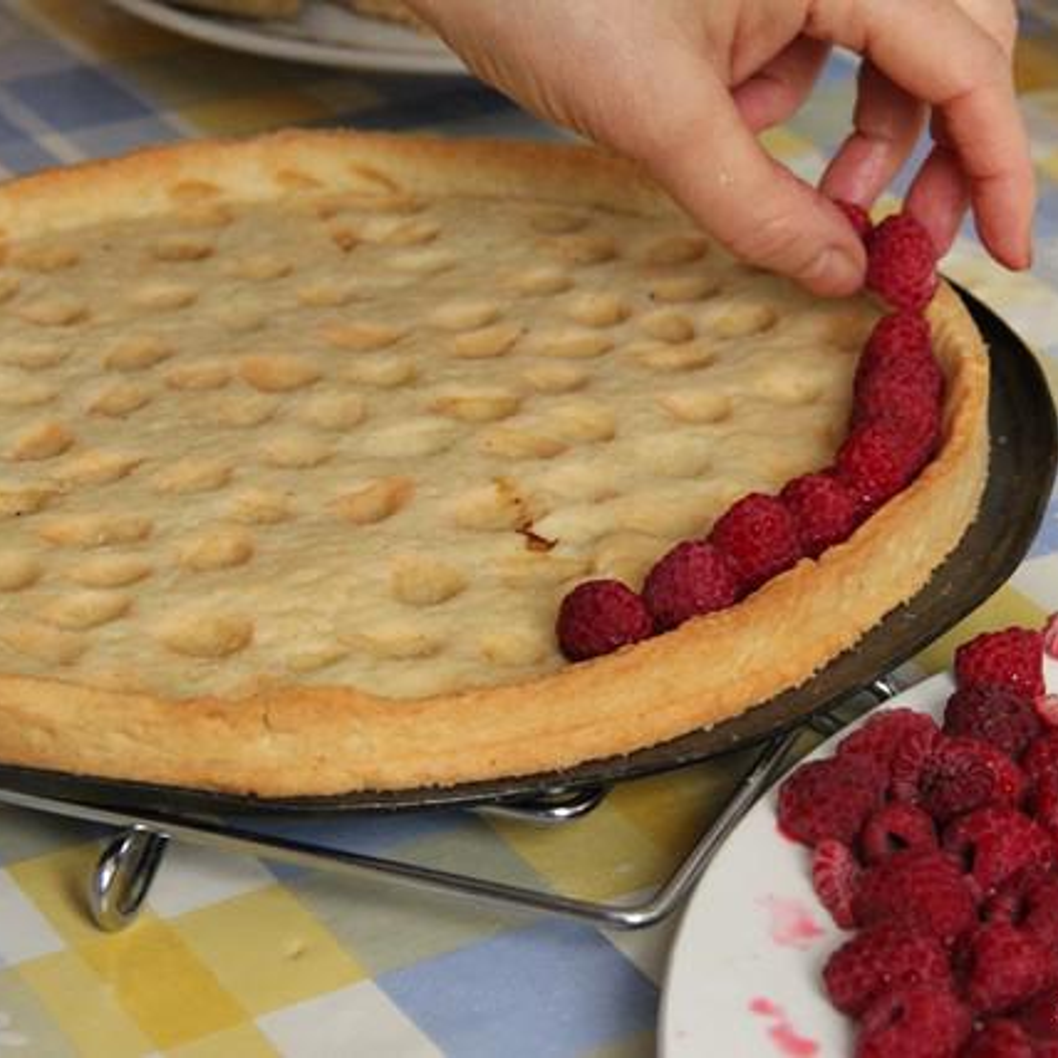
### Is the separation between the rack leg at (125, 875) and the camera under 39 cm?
no

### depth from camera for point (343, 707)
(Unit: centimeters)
74.4 cm

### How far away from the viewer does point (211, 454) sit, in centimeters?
85.5 cm

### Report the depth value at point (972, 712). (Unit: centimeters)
77.4 cm

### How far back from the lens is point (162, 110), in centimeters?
114.6 cm

